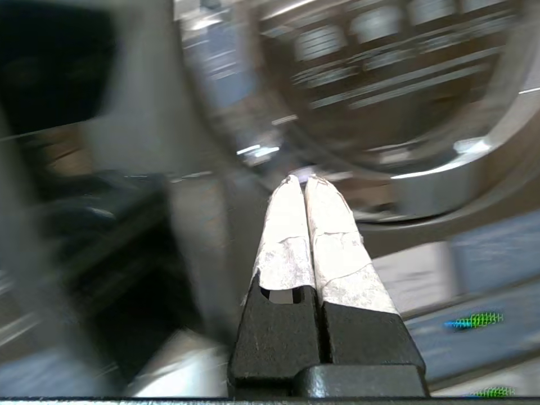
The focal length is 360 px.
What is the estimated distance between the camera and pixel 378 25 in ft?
1.60

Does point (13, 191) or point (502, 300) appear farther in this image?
point (502, 300)

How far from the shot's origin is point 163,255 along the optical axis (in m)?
0.54

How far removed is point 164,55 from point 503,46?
0.47m

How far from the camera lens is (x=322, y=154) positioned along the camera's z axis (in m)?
0.51

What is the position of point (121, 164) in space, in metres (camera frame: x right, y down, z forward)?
(-0.205, -0.052, 0.510)

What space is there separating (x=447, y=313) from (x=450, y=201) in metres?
0.18

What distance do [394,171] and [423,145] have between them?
0.187ft

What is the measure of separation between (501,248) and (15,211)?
69.9 cm

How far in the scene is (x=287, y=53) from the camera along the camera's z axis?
1.590ft

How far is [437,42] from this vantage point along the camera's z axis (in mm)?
500

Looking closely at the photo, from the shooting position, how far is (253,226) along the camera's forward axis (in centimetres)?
53.6

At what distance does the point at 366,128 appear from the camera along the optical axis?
512 millimetres

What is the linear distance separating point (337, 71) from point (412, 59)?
0.353 feet

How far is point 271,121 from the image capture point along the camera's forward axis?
0.50 m

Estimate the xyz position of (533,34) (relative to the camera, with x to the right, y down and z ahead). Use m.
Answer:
(0.372, -0.238, 0.510)

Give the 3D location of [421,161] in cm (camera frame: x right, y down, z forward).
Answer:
(21.7, -5.8, 52.4)

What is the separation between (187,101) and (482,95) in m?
0.42

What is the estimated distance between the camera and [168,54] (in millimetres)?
484
